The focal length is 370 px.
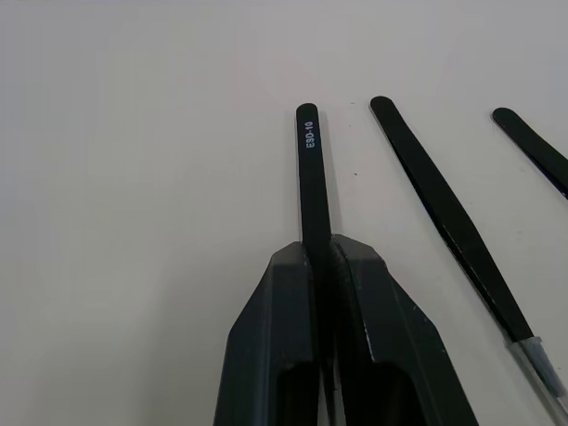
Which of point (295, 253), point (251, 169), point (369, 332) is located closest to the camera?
point (369, 332)

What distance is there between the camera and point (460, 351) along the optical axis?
85mm

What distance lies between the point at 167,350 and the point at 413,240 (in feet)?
0.23

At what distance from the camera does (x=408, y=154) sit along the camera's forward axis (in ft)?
0.39

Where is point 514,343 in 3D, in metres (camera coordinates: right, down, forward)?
(0.054, 0.031, 0.084)

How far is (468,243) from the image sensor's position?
0.10 m

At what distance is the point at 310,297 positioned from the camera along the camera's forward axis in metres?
0.07

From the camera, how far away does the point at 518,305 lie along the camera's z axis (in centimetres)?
8.9

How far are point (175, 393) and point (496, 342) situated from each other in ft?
0.25

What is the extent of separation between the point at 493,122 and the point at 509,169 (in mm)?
21

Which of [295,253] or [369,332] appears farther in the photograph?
[295,253]

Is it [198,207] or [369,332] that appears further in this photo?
[198,207]

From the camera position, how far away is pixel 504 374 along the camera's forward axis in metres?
0.08

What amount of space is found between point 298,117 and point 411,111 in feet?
0.14

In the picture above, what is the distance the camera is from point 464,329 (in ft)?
0.29

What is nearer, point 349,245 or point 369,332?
point 369,332

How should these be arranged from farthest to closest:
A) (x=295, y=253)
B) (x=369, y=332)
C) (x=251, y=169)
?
(x=251, y=169) > (x=295, y=253) > (x=369, y=332)

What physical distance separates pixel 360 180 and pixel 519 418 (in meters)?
0.07

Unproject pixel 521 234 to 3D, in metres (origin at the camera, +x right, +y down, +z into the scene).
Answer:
(0.067, 0.006, 0.102)

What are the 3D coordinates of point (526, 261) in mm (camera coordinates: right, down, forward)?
(65, 13, 97)

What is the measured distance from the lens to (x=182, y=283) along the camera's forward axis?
0.318ft

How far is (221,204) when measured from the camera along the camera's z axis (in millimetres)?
111
